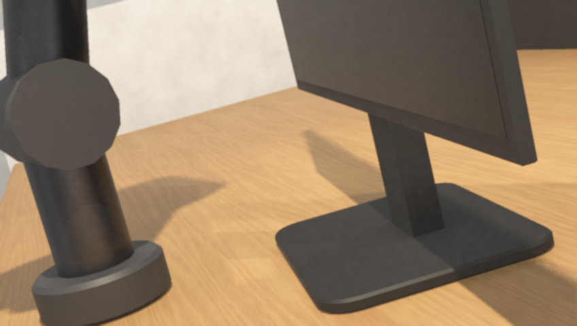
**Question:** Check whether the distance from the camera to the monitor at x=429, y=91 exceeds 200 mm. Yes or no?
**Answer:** Yes.

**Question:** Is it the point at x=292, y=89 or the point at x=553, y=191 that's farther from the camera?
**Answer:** I think the point at x=292, y=89.

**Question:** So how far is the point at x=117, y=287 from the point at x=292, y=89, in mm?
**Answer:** Somewhere around 1306 mm.

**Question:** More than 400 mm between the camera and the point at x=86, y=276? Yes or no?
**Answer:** Yes.

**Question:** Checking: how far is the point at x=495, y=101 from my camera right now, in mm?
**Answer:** Estimated at 373 mm.

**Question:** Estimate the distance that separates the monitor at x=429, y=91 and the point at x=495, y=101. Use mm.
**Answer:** About 88 mm.

